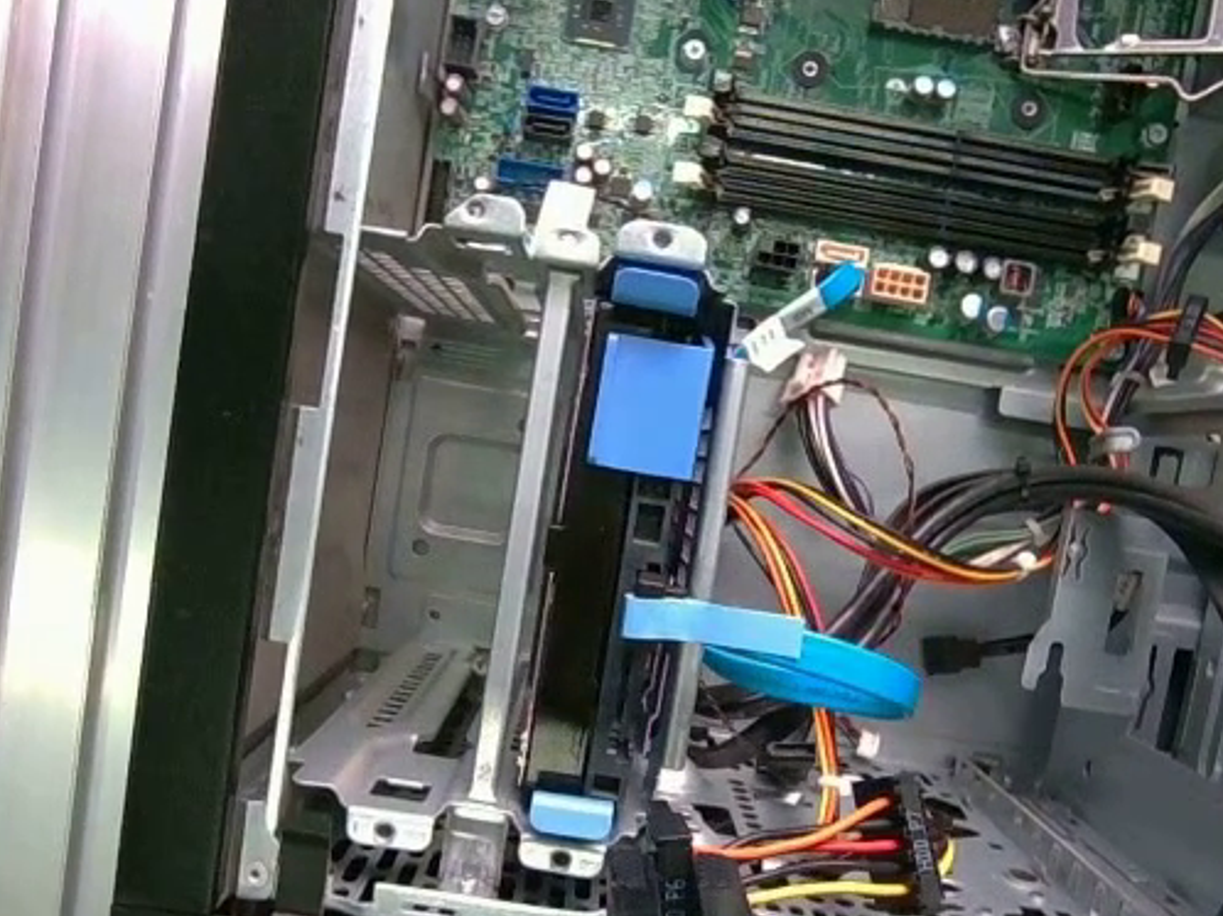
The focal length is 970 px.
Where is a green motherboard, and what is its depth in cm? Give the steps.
Position in the image: (833, 33)
Endpoints: (444, 60), (1167, 158)
Size in pixels = √((1167 − 444)² + (158 − 60)²) = 730 px
Actual size ≈ 24.1 cm
Depth = focal length × actual size ÷ size in pixels = 970 × 24.1 ÷ 730 = 32.0 cm
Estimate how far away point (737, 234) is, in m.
0.320
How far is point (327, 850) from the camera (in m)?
0.182
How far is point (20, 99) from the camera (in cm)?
33.4
